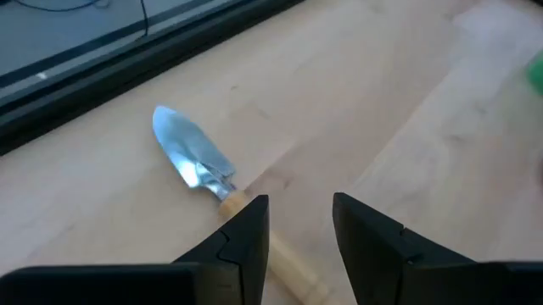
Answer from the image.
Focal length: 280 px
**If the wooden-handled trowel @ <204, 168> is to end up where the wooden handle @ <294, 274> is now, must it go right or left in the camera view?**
Right

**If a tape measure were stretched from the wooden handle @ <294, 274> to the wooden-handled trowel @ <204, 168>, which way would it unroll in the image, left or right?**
Left

